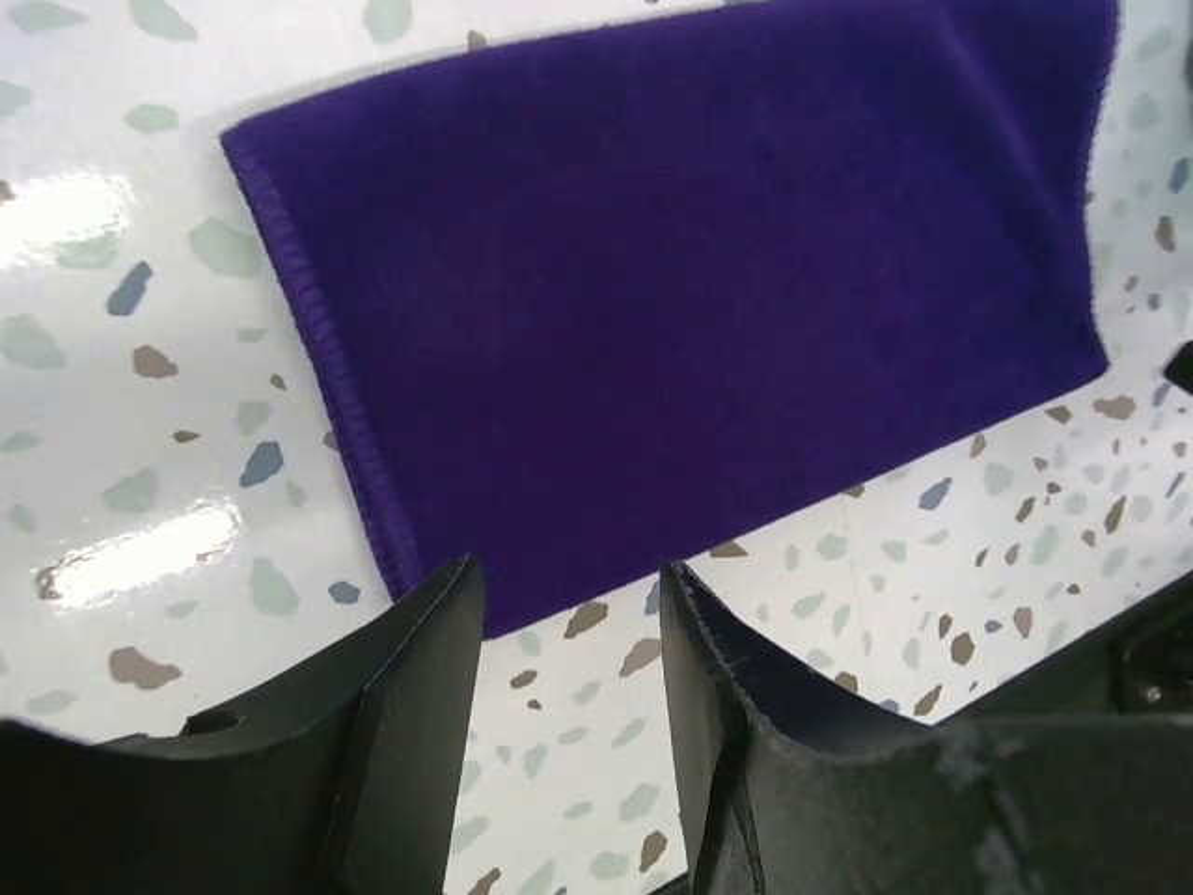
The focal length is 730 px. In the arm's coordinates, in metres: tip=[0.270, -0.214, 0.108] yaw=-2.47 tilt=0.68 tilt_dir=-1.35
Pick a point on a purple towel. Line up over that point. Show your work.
Purple towel: pixel (636, 288)
Going straight down, the gripper lands at: (483, 466)
Gap right in the picture ≈ 0.051 m
Gap up in the picture ≈ 0.055 m
Picture right, in the arm's axes = (cos(yaw), sin(yaw)) = (cos(-2.47), sin(-2.47)) = (-0.783, -0.622)
Picture up, in the arm's axes = (-sin(yaw), cos(yaw)) = (0.622, -0.783)
Move = gap right × picture right + gap up × picture up = 0.051 × (-0.783, -0.622) + 0.055 × (0.622, -0.783) = (-0.006, -0.075) m
Target = tip + move = (0.270, -0.214) + (-0.006, -0.075) = (0.264, -0.289) m
Length of the move = √((-0.006)² + (-0.075)²) = 0.075 m
Lined up before moving (within 0.02 m)? 0.075 ≥ 0.02, so no
